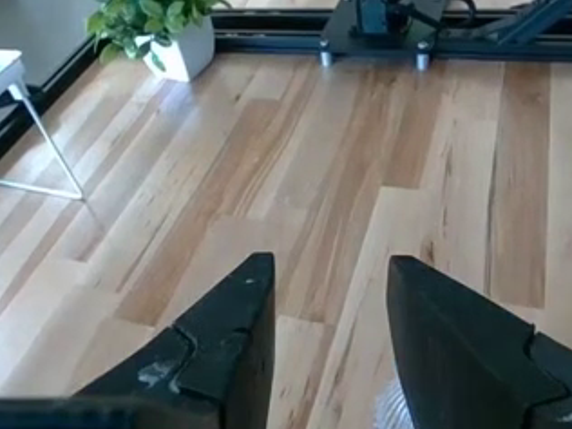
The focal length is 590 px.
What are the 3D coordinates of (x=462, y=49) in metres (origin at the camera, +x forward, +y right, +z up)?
(0.624, 0.190, 0.177)

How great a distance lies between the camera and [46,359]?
438mm

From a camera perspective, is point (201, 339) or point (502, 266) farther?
point (502, 266)

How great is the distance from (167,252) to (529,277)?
0.284 m

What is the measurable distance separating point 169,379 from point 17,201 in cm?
57.0

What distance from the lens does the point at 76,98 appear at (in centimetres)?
69.3

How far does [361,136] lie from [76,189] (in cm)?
28.2

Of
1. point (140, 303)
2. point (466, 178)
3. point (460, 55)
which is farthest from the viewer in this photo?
point (460, 55)

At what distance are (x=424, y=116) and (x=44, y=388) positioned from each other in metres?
0.407

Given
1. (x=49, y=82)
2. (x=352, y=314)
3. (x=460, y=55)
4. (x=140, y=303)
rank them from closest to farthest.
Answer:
1. (x=352, y=314)
2. (x=140, y=303)
3. (x=460, y=55)
4. (x=49, y=82)

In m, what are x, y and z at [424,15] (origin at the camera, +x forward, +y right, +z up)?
(0.635, 0.152, 0.219)

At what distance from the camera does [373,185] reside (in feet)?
1.685

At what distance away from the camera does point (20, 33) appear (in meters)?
2.880

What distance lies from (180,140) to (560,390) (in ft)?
1.868

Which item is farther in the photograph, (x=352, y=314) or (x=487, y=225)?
(x=487, y=225)

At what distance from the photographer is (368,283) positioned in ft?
1.452

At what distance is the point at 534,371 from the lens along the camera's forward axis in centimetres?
6.5

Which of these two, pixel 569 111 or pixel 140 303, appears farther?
pixel 569 111

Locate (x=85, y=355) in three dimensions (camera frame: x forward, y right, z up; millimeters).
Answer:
(435, -148, -104)

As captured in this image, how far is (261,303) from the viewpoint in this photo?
0.084 m

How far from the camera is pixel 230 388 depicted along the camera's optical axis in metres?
0.063

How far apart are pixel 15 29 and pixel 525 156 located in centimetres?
302.5

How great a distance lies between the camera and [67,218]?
54.6cm
